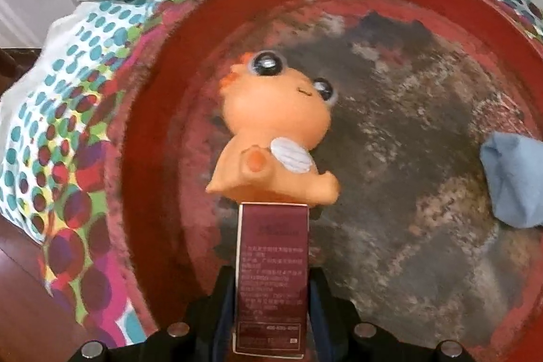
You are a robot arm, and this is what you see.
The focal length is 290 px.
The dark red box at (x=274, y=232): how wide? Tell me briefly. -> Just about 2.7 cm.
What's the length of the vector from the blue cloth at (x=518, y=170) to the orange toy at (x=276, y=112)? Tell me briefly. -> Around 13.1 cm.
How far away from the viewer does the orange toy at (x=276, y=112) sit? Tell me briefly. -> Maybe 10.3 cm.
